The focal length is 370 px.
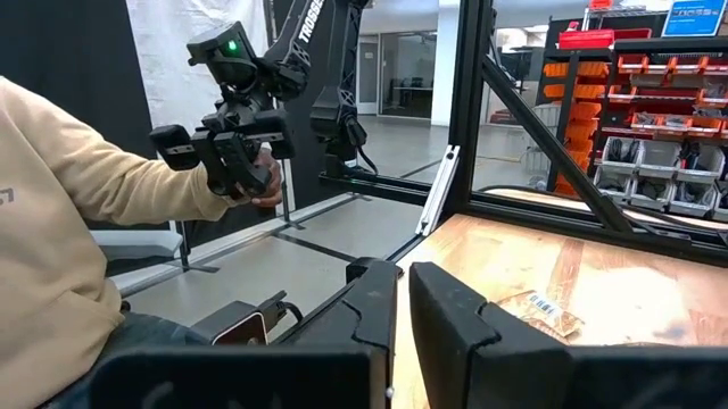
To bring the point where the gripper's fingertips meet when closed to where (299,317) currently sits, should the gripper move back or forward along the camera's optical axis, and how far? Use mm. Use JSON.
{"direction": "forward", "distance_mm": 217}

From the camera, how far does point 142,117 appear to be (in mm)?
1682

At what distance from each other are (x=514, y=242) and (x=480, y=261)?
7.8cm

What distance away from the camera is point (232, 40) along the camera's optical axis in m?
0.386

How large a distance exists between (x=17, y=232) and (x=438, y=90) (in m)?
4.838

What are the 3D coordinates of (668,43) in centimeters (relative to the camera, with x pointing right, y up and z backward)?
(126.7, 68.1, -151.9)

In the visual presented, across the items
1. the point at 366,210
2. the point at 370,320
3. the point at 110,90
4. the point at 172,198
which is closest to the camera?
the point at 370,320

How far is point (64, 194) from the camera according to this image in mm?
538

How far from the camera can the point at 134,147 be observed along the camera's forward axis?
167.5cm

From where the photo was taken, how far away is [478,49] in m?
0.496

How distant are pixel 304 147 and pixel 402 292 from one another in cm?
236.2

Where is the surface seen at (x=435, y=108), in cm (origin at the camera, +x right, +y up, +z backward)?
(92.6, 130.8, -491.6)

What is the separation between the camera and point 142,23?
1.582m

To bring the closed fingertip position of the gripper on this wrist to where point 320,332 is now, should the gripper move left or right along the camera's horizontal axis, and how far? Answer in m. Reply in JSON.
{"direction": "left", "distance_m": 0.018}

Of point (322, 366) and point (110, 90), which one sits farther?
point (110, 90)

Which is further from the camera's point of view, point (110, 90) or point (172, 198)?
point (110, 90)

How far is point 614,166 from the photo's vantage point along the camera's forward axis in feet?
6.063

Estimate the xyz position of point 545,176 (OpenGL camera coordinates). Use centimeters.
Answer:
(117.8, 19.2, -239.7)

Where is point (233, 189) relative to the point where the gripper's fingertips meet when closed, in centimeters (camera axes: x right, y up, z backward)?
(-16.7, 3.8, -32.4)

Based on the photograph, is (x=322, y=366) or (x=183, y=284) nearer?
(x=322, y=366)

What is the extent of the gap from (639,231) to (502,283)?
22.2 cm

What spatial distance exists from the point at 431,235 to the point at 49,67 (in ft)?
5.521

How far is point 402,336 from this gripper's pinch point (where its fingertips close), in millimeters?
218

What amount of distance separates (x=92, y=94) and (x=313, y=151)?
1.421m

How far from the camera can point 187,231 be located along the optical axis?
6.654ft

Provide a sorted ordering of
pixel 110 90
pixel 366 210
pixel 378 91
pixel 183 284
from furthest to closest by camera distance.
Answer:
pixel 378 91, pixel 366 210, pixel 183 284, pixel 110 90

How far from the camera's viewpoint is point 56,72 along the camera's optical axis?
1.412 metres
